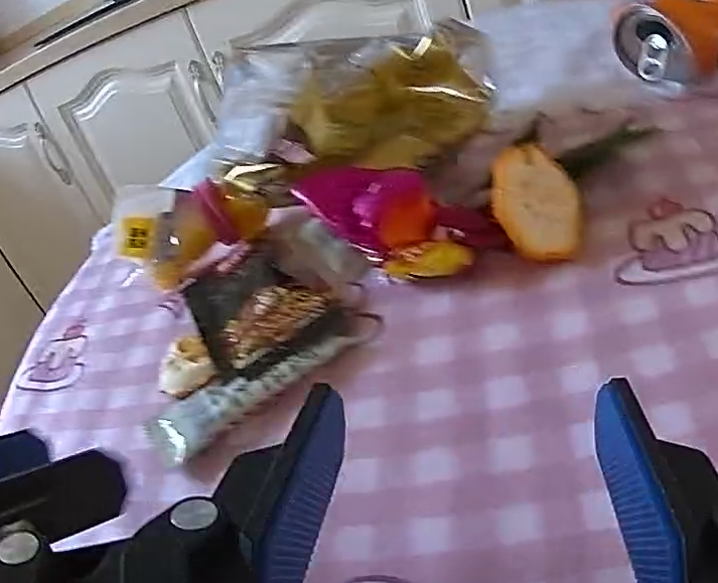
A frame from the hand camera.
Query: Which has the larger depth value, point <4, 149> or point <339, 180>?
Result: Point <4, 149>, it's more distant.
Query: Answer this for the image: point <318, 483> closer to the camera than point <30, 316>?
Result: Yep.
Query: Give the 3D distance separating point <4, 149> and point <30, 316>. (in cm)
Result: 48.2cm or so.
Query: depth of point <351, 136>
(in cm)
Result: Looks like 26.1cm.
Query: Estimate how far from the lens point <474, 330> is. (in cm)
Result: 22.2cm, roughly.
